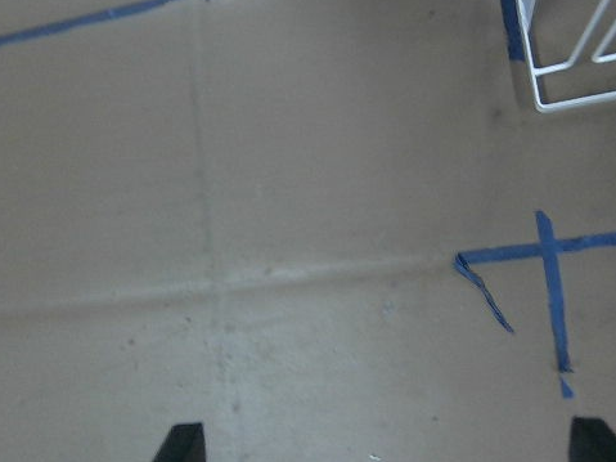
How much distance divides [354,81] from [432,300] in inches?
6.87

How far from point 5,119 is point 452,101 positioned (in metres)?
0.386

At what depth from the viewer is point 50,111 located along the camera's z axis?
0.526 metres

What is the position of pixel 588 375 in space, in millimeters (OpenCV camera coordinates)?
(190, 98, 397)

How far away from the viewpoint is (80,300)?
0.509m

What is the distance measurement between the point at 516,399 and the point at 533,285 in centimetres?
8.0

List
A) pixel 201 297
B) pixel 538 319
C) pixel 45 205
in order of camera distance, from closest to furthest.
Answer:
pixel 538 319, pixel 201 297, pixel 45 205

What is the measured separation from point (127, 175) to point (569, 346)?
1.195 feet

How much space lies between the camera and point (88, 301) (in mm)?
507

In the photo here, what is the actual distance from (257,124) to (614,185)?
0.265 m

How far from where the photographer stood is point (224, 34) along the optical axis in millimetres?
484

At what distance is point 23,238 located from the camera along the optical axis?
0.528 m

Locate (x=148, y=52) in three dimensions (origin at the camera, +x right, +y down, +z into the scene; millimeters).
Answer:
(-132, -149, 503)

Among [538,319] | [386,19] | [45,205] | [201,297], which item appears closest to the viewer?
[538,319]

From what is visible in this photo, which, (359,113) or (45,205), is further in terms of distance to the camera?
(45,205)

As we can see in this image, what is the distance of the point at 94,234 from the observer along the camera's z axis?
509mm

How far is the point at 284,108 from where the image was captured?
0.467m

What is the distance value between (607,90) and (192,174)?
31.6 centimetres

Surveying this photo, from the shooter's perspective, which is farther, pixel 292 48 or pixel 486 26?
pixel 292 48

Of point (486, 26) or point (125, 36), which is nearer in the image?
point (486, 26)

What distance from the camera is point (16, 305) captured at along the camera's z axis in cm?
52.7

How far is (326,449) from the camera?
44.5 centimetres

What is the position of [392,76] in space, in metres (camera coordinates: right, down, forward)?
(0.064, -0.116, 0.445)
